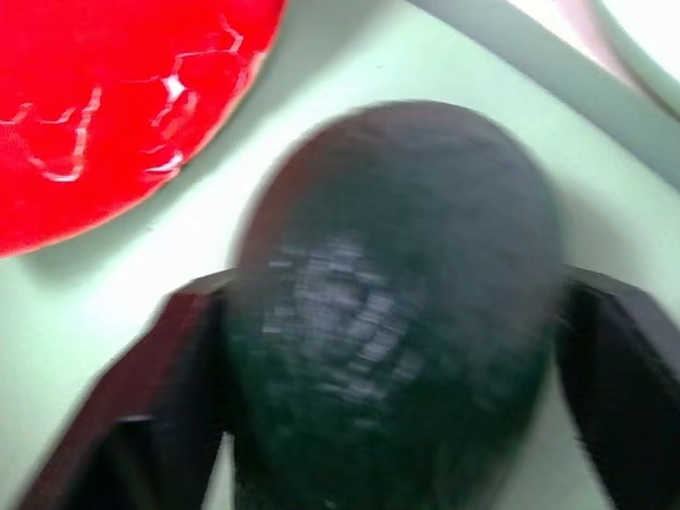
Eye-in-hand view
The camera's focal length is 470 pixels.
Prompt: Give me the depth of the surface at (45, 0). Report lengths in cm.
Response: 9.3

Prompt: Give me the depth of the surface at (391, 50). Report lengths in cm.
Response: 12.3

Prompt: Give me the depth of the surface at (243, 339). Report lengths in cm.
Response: 6.8

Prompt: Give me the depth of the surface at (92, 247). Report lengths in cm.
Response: 12.0

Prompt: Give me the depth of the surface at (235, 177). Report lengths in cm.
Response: 11.9

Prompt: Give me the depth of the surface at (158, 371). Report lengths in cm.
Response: 6.3

